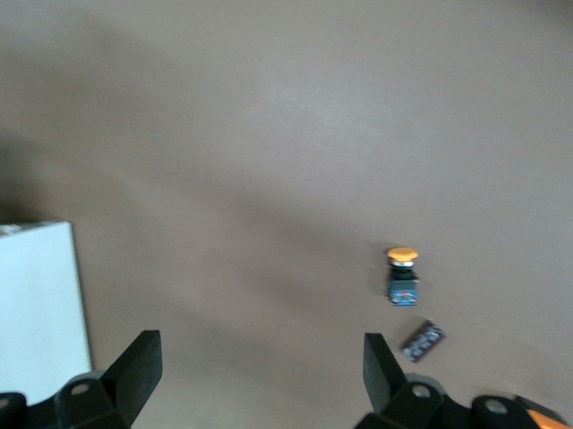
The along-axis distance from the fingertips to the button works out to 32.3 centimetres.
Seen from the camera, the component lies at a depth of 51.0 centimetres.
